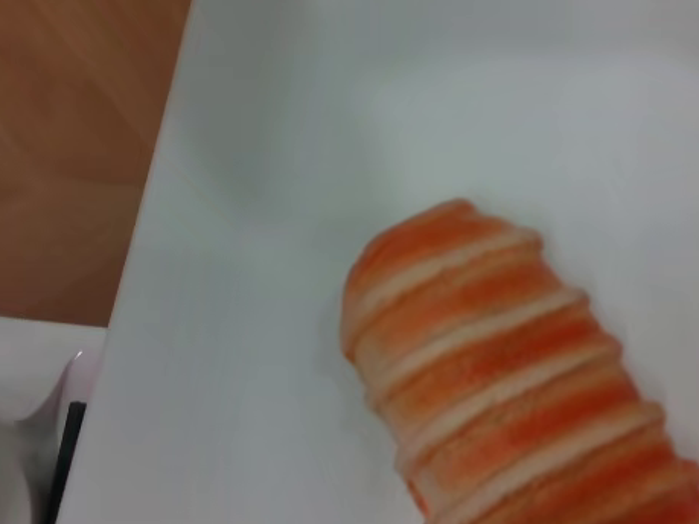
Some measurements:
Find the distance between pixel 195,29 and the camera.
31.5 centimetres.
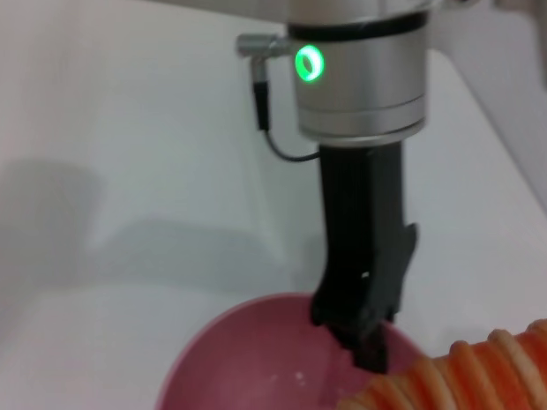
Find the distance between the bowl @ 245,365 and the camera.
35.5 centimetres.
